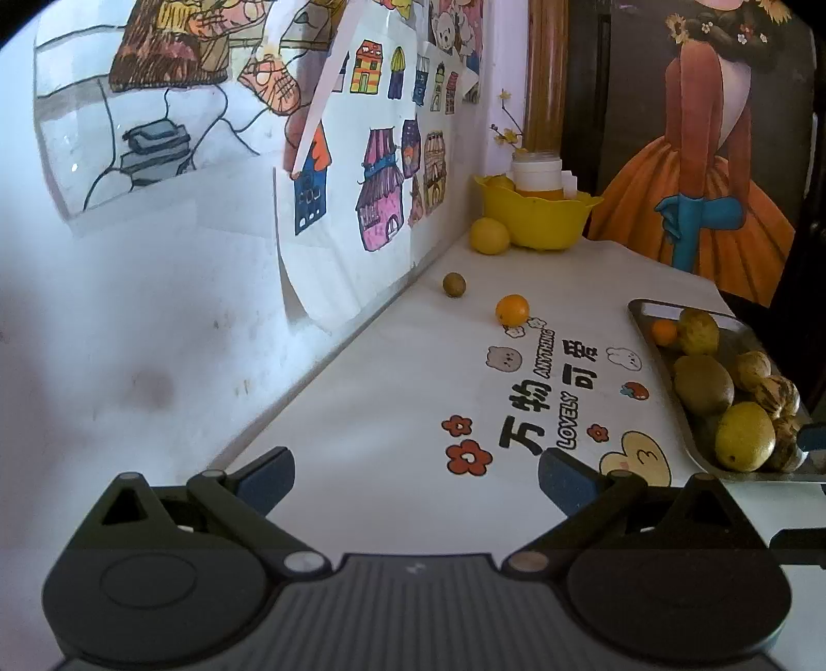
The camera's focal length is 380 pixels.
Farther one, the metal tray at (738, 338) or the yellow bowl at (537, 222)?
The yellow bowl.
Give me the width of the lemon at (489, 234), please.
Approximately 60 mm.
For the smaller orange at (511, 310) and the lemon at (489, 234), which is farther from the camera?
The lemon.
